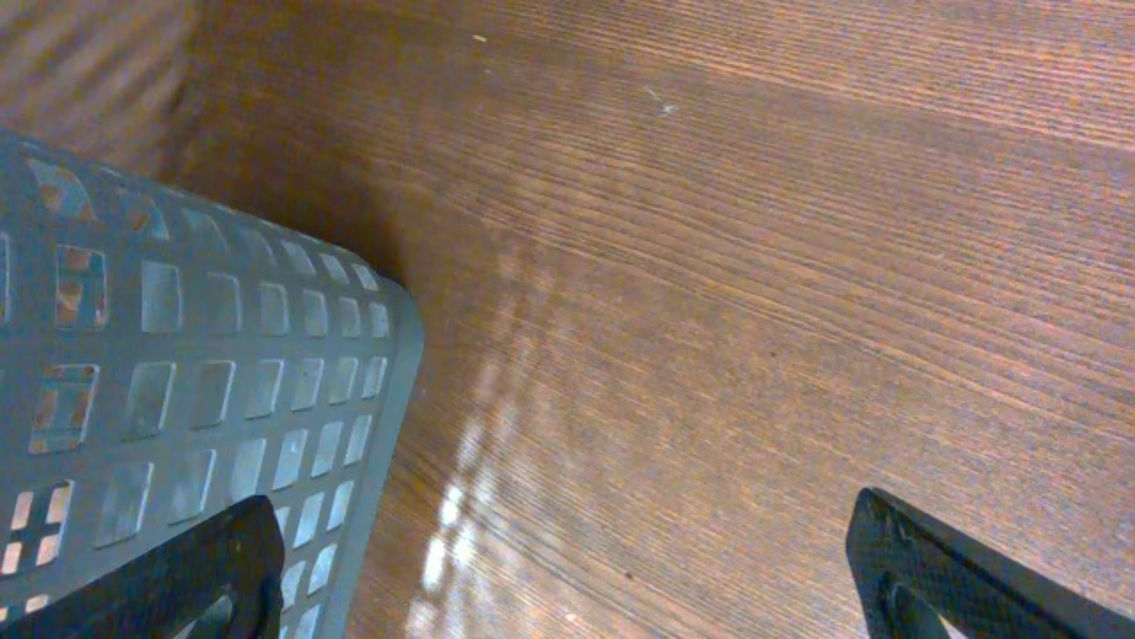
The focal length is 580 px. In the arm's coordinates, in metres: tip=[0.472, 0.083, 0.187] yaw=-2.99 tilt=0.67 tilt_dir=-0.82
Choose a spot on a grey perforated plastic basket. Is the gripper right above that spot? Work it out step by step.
Grey perforated plastic basket: pixel (210, 339)
Spot straight below the gripper: (734, 425)
Gap right in the image ~ -0.153 m
Gap up in the image ~ 0.036 m
Image right, in the arm's axes = (cos(yaw), sin(yaw)) = (cos(-2.99), sin(-2.99)) = (-0.989, -0.151)
Image up, in the arm's axes = (-sin(yaw), cos(yaw)) = (0.151, -0.989)
Move = gap right * image right + gap up * image up = -0.153 * (-0.989, -0.151) + 0.036 * (0.151, -0.989) = (0.157, -0.013) m
Target = tip + move = (0.472, 0.083) + (0.157, -0.013) = (0.629, 0.070) m
Length of the move = sqrt(0.157**2 + (-0.013)**2) = 0.158 m
Lined up (within 0.02 m)? 0.158 >= 0.02, so no
